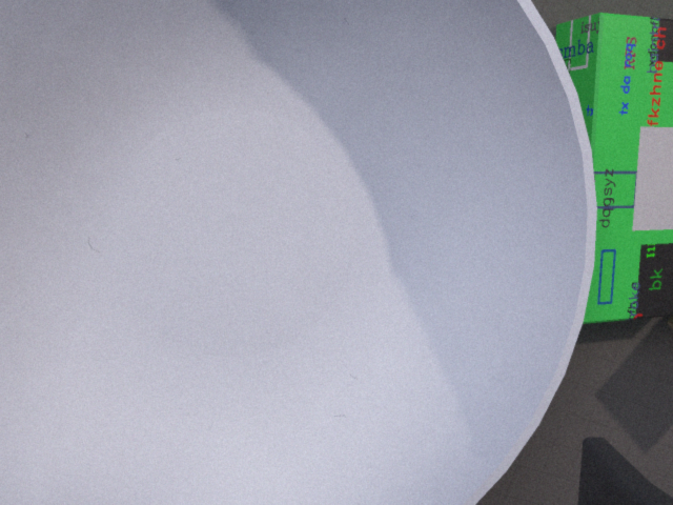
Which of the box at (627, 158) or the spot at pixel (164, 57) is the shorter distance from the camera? spot at pixel (164, 57)
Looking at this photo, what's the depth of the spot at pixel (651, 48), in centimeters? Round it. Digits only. 20
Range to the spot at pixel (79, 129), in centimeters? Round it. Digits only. 16
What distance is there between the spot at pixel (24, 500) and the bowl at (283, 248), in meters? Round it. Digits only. 0.09
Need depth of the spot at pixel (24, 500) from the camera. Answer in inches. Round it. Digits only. 6
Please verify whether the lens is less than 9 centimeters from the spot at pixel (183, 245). No
